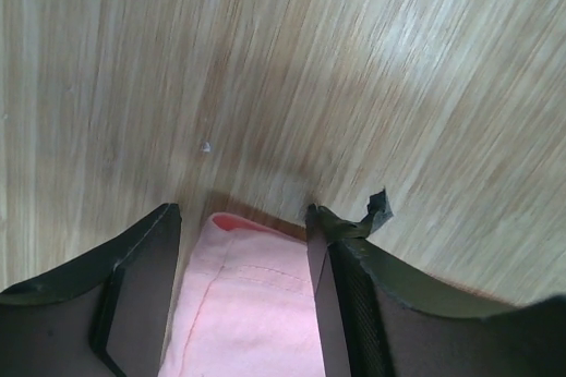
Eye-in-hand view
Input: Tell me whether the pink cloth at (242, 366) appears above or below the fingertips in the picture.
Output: below
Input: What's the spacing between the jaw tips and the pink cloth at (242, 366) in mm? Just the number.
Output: 86
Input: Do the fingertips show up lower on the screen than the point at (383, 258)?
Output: no
